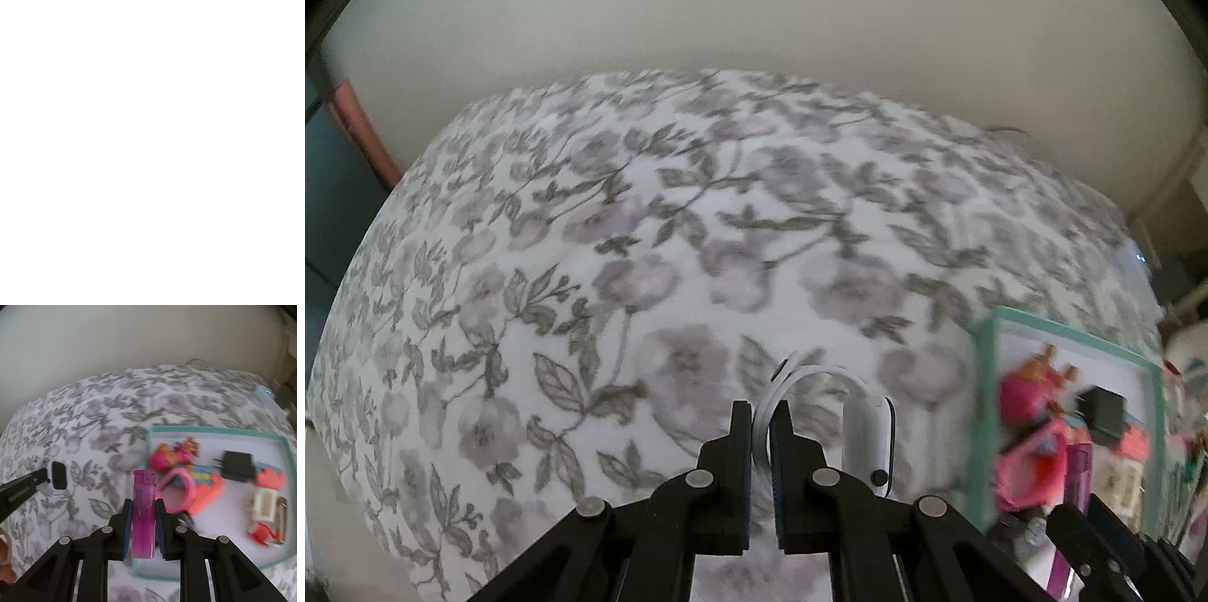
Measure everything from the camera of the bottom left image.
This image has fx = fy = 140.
**Question:** Depth reading at the point at column 78, row 478 in cm? Number only.
**Answer:** 25.3

**Question:** what depth is the purple lighter at column 143, row 515 at
Measure in cm. Number only.
**Answer:** 11.3

**Question:** Say whether the point at column 82, row 491 is located less than 10 cm from the camera that shot this.
**Answer:** no

**Question:** What is the Euclidean distance between the point at column 72, row 515 and the purple lighter at column 143, row 515 in cm? Number only.
**Answer:** 18.4

